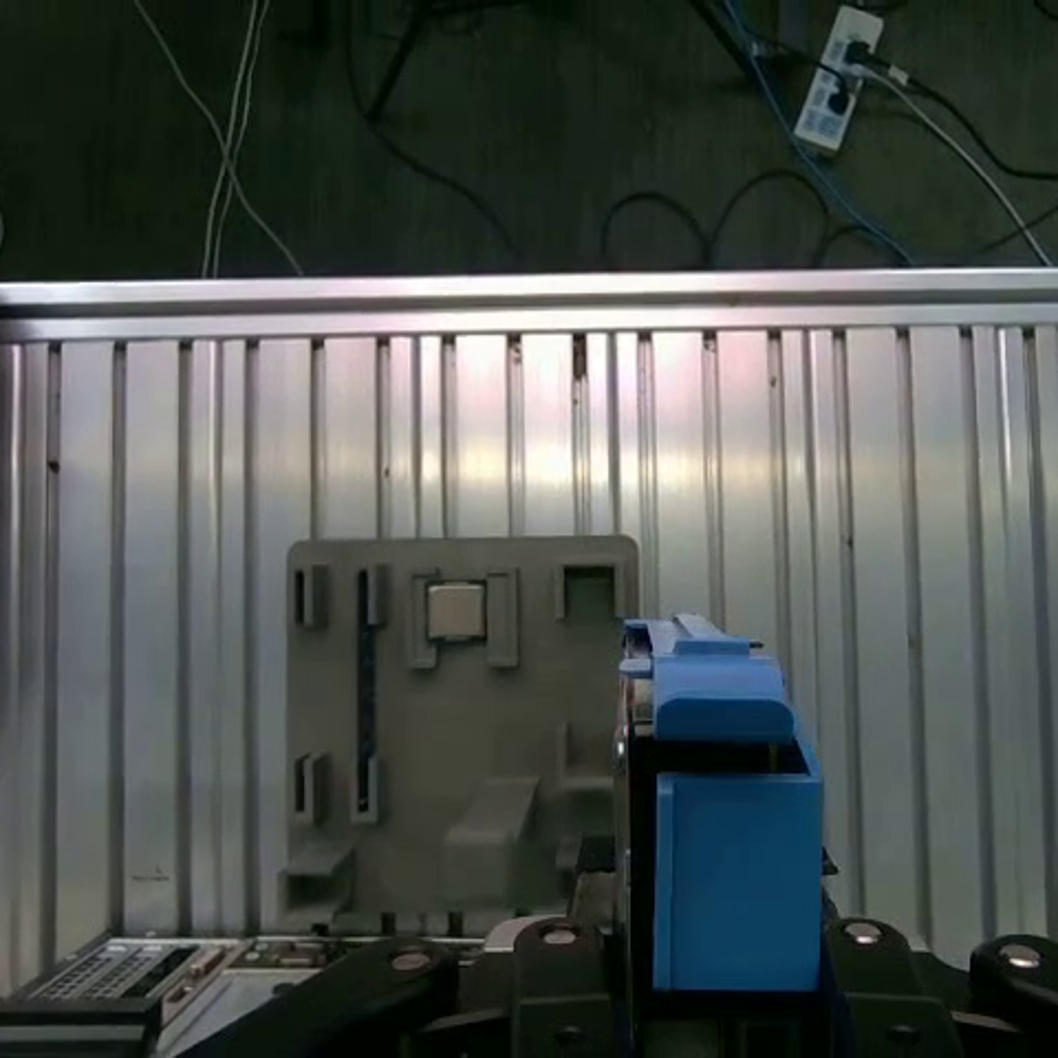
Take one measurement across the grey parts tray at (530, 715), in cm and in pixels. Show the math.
Physical span ≈ 22.9 cm
Edges: (447, 925), (465, 538)
Span in the image = √((465 − 447)² + (925 − 538)²) = 387 px
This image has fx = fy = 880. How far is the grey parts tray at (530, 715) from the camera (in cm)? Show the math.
Depth = focal length × physical span ÷ span in the image = 880 × 22.9 ÷ 387 = 52.1 cm
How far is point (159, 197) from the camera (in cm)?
140.1
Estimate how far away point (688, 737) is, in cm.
11.3
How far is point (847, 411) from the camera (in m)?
0.54
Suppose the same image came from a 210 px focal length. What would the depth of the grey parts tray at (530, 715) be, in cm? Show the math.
Depth = focal length × physical span ÷ span in the image = 210 × 22.9 ÷ 387 = 12.4 cm
